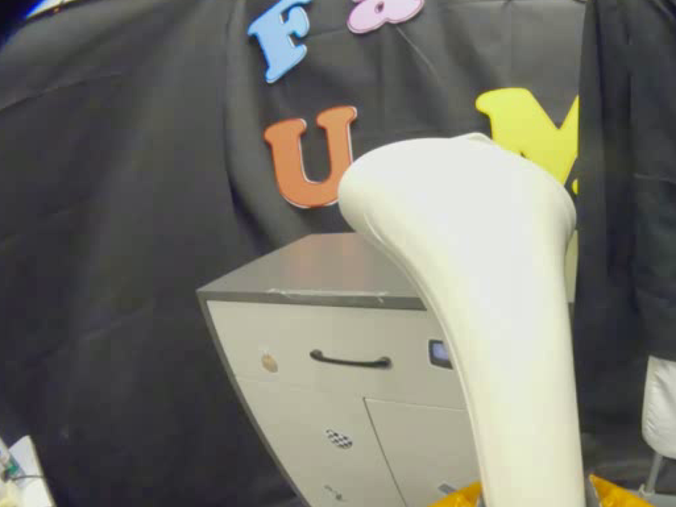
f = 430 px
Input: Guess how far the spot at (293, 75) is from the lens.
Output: 41.6 in
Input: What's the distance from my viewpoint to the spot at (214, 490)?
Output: 43.7 in
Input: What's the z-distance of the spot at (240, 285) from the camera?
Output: 21.3 in
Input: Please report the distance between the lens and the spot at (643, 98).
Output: 13.4 in
